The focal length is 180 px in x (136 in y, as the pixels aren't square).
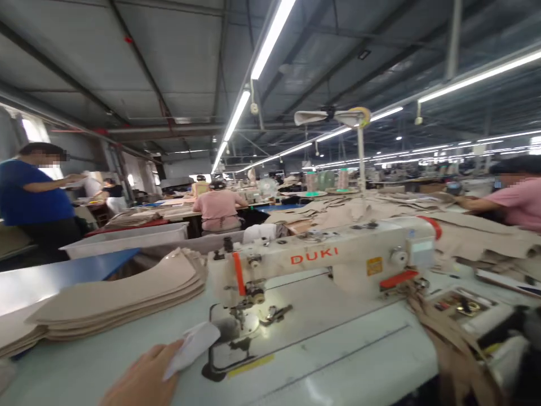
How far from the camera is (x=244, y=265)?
1.103 ft

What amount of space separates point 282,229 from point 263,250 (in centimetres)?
92.6

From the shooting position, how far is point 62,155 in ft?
5.748

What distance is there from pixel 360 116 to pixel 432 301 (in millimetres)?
794

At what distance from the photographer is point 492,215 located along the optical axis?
4.296 feet

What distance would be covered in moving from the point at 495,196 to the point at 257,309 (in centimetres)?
174.6

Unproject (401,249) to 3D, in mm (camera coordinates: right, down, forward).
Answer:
(310, 147, 416)

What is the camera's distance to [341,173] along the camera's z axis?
728 millimetres

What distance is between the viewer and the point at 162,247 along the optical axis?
1179 mm

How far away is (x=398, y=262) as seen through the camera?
1.398ft

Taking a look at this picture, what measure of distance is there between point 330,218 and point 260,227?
475 millimetres

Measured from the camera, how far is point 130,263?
1043 millimetres

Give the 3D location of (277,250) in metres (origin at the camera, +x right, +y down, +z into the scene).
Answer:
(0.014, 0.122, 0.359)

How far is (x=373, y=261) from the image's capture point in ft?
1.340

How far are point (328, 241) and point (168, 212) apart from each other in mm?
1980

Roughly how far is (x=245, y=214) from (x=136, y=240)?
3.901 feet

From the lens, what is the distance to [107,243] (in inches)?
48.11

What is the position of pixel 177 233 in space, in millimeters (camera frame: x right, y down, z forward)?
(-695, 306, 1416)
